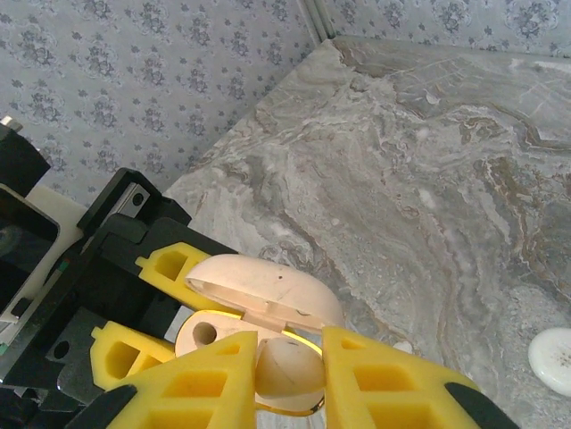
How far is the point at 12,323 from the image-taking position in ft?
0.41

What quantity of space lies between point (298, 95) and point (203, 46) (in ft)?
0.66

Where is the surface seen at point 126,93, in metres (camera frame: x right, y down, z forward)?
(-0.284, -0.213, 0.611)

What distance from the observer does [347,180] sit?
48.3 cm

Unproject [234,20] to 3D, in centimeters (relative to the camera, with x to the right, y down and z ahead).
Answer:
(-10.2, -37.3, 66.6)

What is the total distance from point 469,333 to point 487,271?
0.213 ft

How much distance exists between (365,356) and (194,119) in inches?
27.39

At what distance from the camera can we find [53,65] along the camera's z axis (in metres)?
0.54

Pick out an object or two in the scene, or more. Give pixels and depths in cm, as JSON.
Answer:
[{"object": "flat white round disc", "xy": [553, 357], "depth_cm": 26.0}]

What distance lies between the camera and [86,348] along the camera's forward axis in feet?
0.39

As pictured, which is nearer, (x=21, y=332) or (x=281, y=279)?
(x=281, y=279)

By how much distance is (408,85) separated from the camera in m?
0.54

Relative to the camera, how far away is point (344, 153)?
0.52 meters

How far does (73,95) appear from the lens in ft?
1.86

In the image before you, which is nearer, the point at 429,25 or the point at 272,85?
the point at 429,25

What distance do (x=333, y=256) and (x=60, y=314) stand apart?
32.8cm

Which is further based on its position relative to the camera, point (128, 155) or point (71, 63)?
point (128, 155)

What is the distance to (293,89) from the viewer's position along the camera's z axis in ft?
2.24
